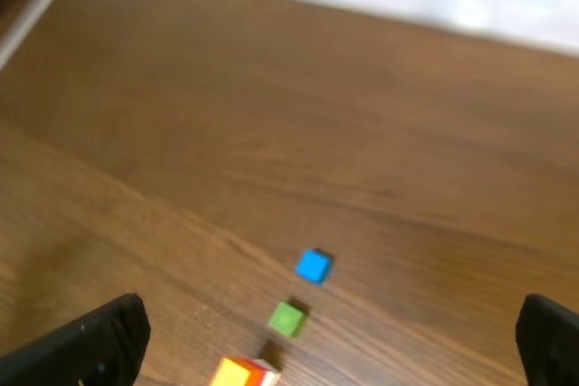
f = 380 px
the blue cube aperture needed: 3.5 cm
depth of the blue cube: 38.6 cm
